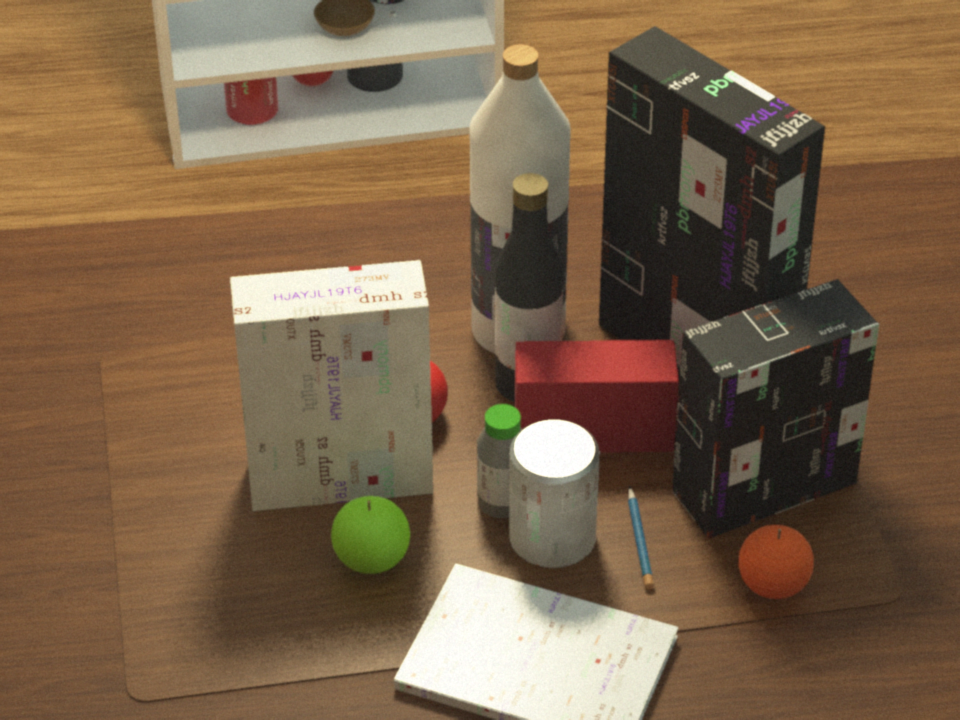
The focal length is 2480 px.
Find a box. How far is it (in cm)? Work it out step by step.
Position in the image: (335, 383)
Edge pixels: (241, 394), (430, 377)
Span in the image = sqrt((430 - 241)^2 + (394 - 377)^2) = 190 px
True span: about 15.8 cm
Distance from the camera = focal length * true span / span in the image = 2480 * 15.8 / 190 = 206.2 cm
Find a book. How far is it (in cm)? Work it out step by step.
Position in the image: (533, 653)
Edge pixels: (422, 626), (652, 691)
Span in the image = sqrt((652 - 422)^2 + (691 - 626)^2) = 239 px
True span: about 19.7 cm
Distance from the camera = focal length * true span / span in the image = 2480 * 19.7 / 239 = 204.4 cm
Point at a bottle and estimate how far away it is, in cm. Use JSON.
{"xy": [496, 459], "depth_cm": 209.0}
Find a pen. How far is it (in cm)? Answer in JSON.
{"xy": [640, 541], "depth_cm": 210.5}
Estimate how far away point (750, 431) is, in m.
2.049
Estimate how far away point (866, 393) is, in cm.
208.9
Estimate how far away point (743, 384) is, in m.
2.006
